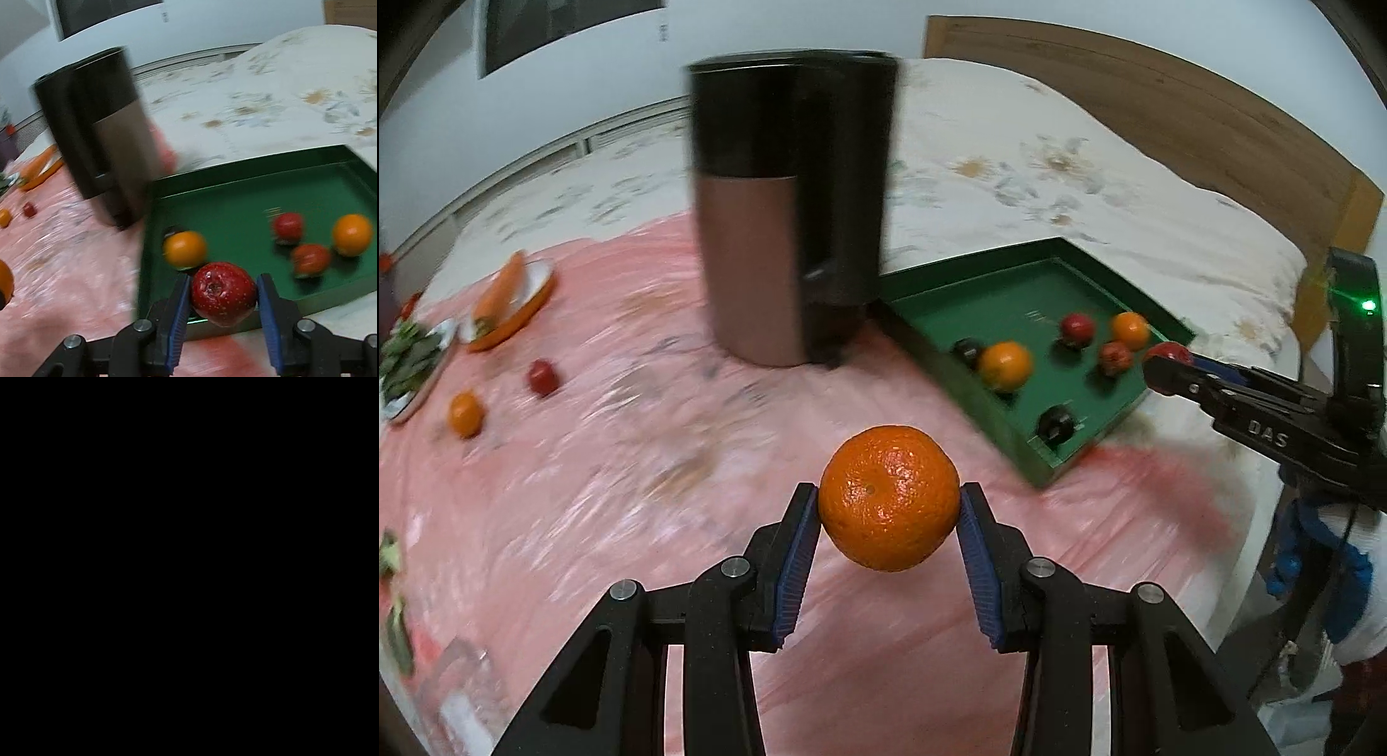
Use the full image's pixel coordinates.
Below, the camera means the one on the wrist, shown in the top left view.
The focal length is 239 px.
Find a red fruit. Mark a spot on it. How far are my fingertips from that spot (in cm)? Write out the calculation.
Where the fingertips would meet: at (225, 283), depth ≈ 12.9 cm
Red fruit: at (223, 294), depth ≈ 10.2 cm
Forward = object depth - fingertip depth = 10.2 - 12.9 = -2.7 cm
Right of the fingertips ≈ -0.1 cm
Down from the fingertips ≈ -0.3 cm
Straight-line distance = sqrt(forward^2 + right^2 + down^2) = sqrt((-2.7)^2 + (-0.1)^2 + (-0.3)^2) = 2.7 cm
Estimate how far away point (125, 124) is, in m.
0.259
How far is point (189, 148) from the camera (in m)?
0.436
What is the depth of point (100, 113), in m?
0.226
